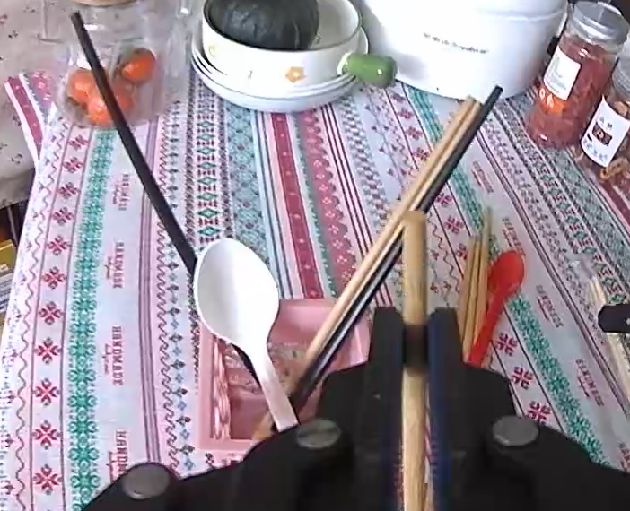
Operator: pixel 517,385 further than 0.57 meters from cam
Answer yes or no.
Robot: No.
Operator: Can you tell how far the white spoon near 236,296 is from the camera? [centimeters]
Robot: Roughly 23.5 centimeters from the viewpoint.
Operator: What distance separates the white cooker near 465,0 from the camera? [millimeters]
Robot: Maybe 436 millimeters.
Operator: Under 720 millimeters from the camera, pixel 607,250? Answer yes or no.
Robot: Yes.
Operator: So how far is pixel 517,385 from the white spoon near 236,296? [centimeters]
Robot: Just about 20.9 centimeters.
